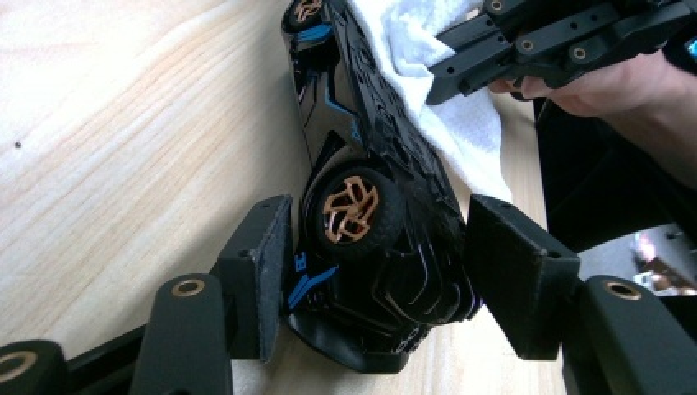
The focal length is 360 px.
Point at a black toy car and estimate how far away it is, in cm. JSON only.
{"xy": [375, 285], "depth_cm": 8.2}
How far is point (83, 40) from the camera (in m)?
0.11
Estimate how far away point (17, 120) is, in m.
0.09
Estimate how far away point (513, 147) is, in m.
0.27
